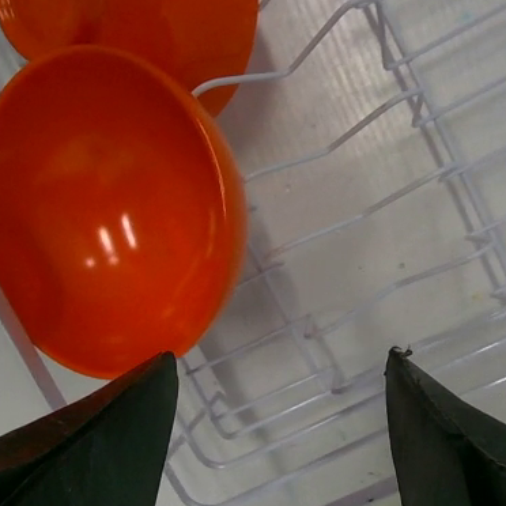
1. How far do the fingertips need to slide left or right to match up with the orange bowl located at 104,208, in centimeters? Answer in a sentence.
Seen from the wrist camera, the orange bowl located at 104,208 is offset from the fingertips by 7.0 centimeters to the left.
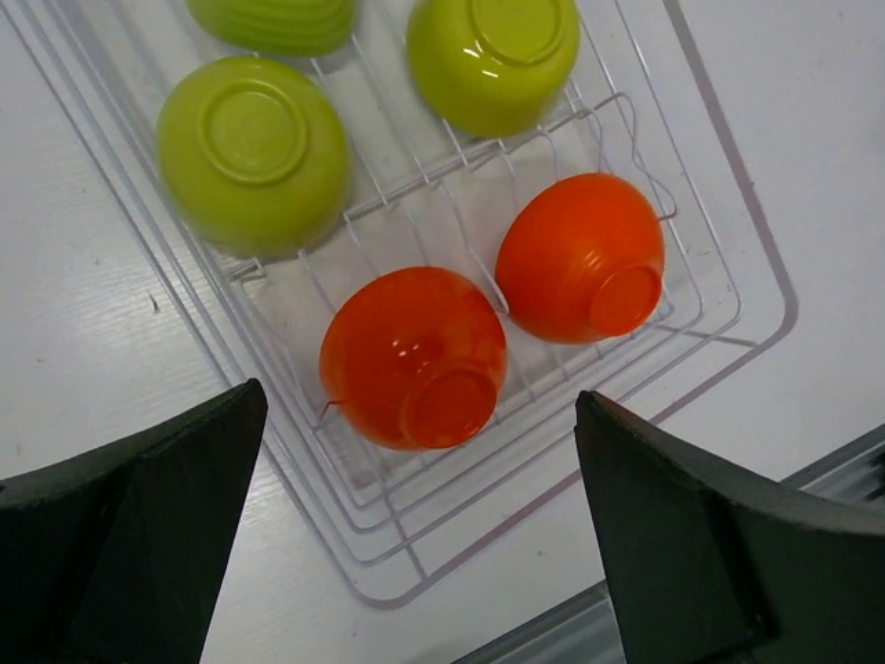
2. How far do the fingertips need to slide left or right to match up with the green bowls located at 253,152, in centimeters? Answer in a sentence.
Seen from the wrist camera, the green bowls located at 253,152 is offset from the fingertips by 8.8 centimeters to the left.
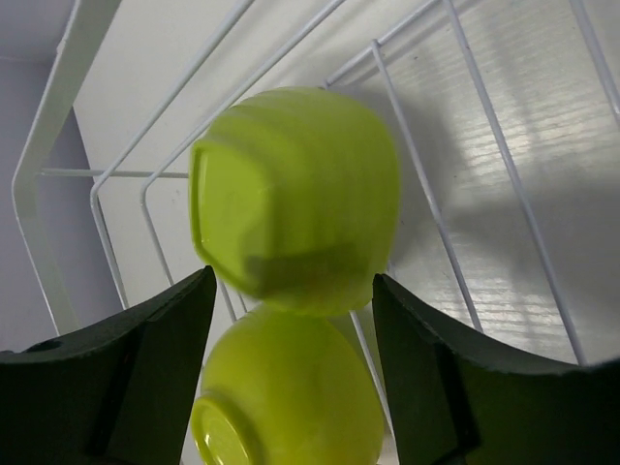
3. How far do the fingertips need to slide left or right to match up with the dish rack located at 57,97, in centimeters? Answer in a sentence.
Seen from the wrist camera, the dish rack located at 57,97 is offset from the fingertips by 7.8 centimeters to the left.
